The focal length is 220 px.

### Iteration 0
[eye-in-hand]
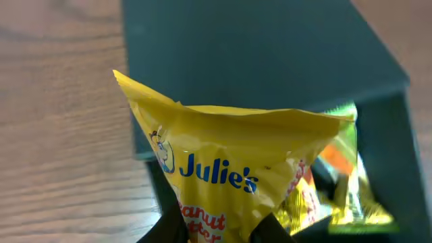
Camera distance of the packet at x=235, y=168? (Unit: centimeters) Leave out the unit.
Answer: 6.3

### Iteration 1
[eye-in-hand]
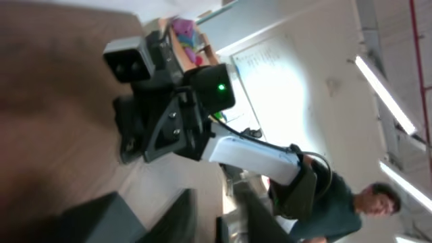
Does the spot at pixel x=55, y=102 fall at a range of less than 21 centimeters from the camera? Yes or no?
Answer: No.
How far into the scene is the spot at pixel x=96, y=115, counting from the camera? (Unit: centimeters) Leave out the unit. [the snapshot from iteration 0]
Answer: 23.2
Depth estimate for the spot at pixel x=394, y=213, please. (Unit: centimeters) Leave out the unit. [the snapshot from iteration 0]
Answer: 18.7
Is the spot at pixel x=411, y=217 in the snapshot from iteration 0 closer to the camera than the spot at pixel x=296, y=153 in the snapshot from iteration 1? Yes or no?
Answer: Yes.
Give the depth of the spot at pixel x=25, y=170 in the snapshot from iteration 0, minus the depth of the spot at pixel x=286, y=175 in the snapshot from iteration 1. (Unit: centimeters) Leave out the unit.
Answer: -16.0
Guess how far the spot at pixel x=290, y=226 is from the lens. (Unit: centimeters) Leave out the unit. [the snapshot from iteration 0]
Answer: 20.4
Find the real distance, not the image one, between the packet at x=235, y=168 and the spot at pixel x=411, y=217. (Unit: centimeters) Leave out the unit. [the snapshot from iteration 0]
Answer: 19.2
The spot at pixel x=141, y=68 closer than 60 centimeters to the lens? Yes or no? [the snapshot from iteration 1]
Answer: Yes.
